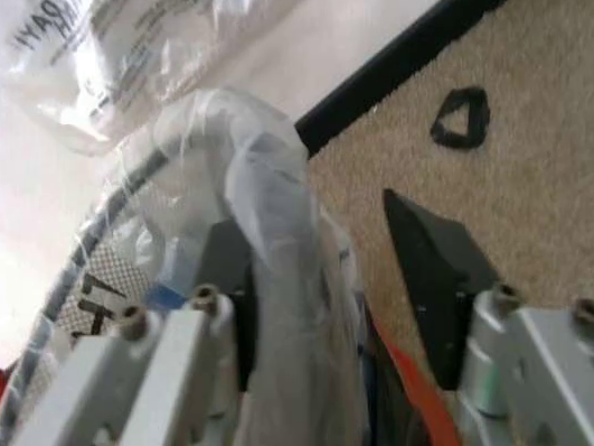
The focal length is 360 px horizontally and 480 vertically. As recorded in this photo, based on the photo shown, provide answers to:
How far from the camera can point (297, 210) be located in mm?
124

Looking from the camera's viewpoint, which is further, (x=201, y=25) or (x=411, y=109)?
(x=411, y=109)

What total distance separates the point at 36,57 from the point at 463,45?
1.555 ft

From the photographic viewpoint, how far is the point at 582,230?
0.312m

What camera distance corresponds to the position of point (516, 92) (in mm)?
387

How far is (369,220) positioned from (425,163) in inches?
3.16

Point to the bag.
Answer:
[270, 186]

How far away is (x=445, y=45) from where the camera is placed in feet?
1.479

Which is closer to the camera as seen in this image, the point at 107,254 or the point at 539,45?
the point at 107,254

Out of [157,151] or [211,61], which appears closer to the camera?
[157,151]

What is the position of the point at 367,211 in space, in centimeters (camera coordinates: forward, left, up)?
(44.3, -8.5, 1.1)

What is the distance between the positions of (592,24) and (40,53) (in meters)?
0.552

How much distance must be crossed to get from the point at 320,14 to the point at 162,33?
17.7 centimetres

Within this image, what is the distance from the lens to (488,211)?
362mm

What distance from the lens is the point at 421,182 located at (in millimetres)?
416

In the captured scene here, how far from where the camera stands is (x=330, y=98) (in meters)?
0.479

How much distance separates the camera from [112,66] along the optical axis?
35.4 centimetres

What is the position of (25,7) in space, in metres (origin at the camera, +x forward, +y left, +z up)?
(0.328, 0.254, 0.151)
